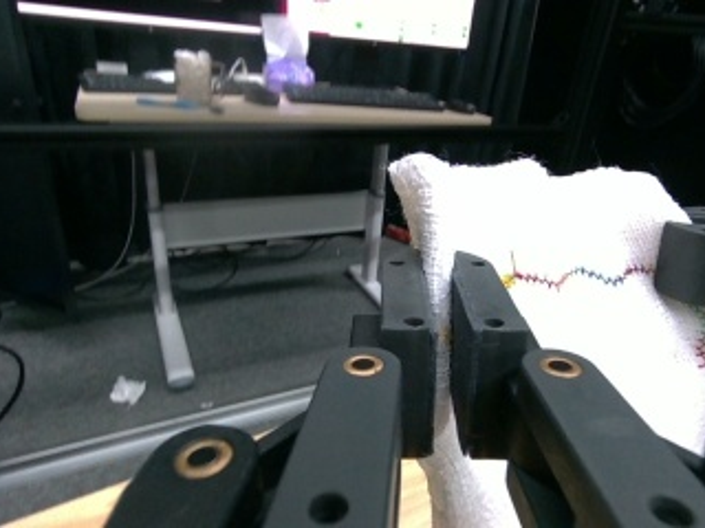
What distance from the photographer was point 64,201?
5.555 feet

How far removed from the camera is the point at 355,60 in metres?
1.77

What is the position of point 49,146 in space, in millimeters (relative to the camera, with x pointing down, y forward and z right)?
(-188, 792, -481)

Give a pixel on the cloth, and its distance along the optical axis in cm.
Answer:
(600, 232), 14.7 cm

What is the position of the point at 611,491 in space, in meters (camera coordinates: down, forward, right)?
(0.022, 0.045, 0.025)

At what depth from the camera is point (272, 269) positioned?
1.97m

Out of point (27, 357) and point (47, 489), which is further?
point (27, 357)

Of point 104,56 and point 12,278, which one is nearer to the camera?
point 12,278

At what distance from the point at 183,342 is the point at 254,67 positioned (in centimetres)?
86.0

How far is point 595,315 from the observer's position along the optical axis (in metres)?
0.14

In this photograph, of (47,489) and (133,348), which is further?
(133,348)

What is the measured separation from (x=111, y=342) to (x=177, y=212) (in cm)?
44.1

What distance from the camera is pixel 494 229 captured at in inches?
5.28

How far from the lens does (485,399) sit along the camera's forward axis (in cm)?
7.6

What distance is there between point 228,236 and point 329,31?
2.342 feet

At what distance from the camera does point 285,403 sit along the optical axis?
50.90 inches

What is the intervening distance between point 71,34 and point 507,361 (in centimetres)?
185.7

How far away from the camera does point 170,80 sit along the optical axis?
48.13 inches
